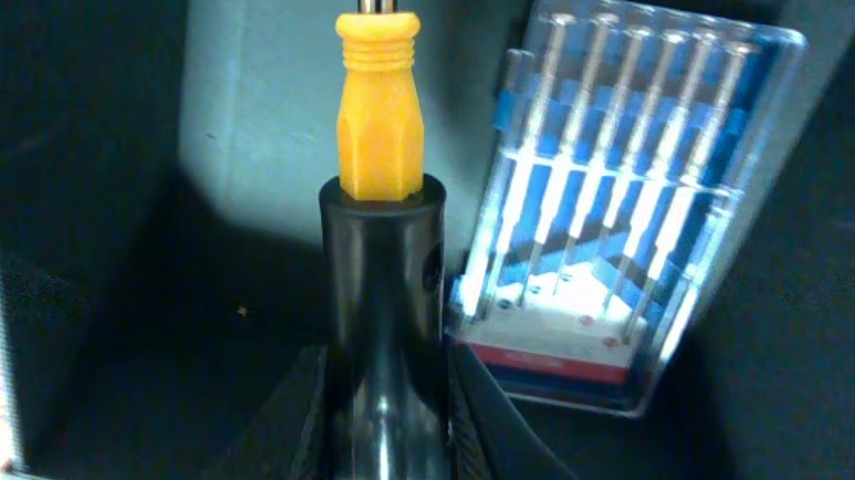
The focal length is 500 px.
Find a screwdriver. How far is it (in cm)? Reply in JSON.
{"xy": [739, 51], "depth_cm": 14.8}
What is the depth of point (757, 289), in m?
0.155
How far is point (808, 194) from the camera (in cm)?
14.5
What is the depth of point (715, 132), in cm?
15.6
